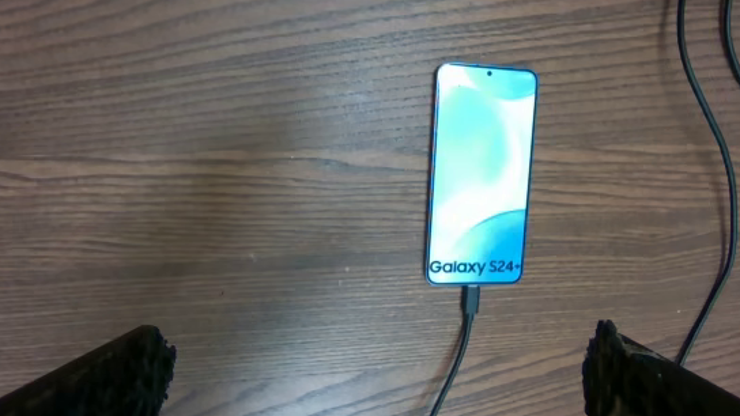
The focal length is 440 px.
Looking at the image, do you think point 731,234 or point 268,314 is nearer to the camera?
point 268,314

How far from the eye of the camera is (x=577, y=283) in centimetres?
35.0

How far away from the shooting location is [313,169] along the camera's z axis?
0.304 m

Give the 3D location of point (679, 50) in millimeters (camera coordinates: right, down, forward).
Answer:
(234, -119, 321)

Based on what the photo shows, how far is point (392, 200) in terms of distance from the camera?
1.037 feet

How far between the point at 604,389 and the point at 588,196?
0.921 feet

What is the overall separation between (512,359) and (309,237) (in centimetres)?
18.9

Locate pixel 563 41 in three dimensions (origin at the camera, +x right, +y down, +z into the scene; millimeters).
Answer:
(144, -123, 318)

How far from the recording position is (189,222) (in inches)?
11.68

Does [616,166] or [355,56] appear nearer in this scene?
[355,56]

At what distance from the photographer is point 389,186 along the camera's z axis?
0.314 m

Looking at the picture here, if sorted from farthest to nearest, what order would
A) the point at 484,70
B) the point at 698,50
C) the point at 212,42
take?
the point at 698,50 → the point at 484,70 → the point at 212,42

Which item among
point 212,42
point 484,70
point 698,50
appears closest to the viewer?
point 212,42

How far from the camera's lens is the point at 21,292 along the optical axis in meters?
0.287

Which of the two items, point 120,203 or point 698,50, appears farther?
point 698,50

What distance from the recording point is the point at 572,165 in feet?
1.095

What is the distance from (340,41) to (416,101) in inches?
2.59

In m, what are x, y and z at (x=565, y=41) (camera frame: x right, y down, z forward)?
(0.145, -0.124, 0.318)

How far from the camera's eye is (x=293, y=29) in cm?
28.8

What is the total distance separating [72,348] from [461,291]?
26.9cm

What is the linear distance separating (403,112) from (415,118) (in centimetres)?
1.0

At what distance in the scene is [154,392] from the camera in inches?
3.69
